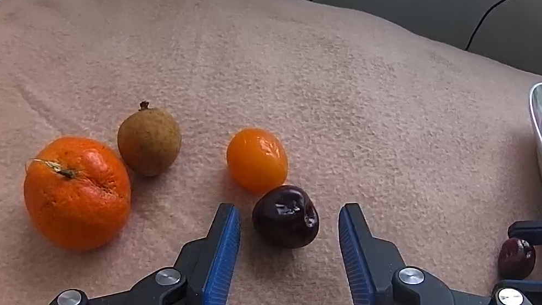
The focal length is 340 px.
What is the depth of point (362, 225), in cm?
10.5
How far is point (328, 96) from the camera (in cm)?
18.9
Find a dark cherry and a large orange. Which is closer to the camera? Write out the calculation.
Dark cherry: at (285, 215), depth ≈ 11.7 cm
Large orange: at (78, 188), depth ≈ 9.2 cm
Compare the depths: 9.2 < 11.7
Closer to the camera: large orange
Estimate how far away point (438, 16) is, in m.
0.408
